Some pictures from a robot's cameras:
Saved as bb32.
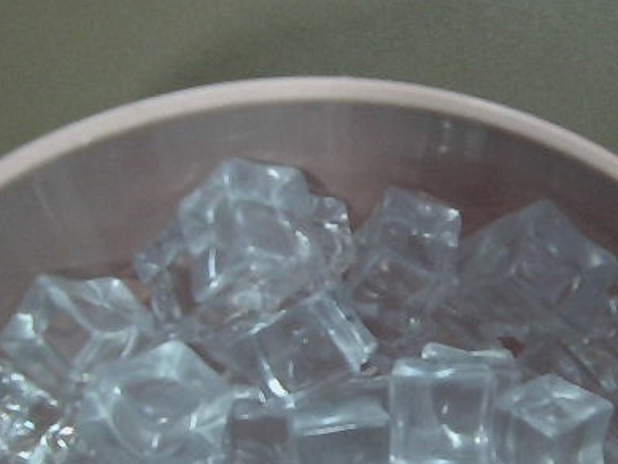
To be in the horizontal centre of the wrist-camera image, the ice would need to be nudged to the right.
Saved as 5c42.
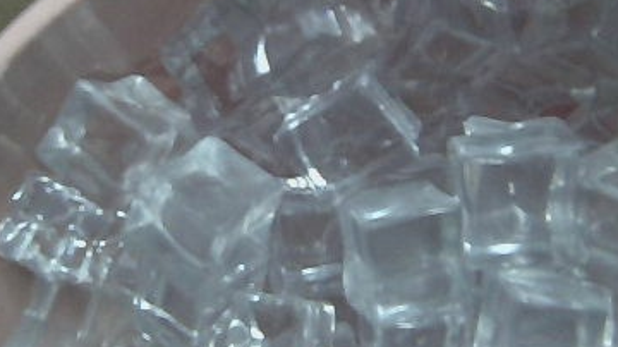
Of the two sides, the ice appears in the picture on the left.
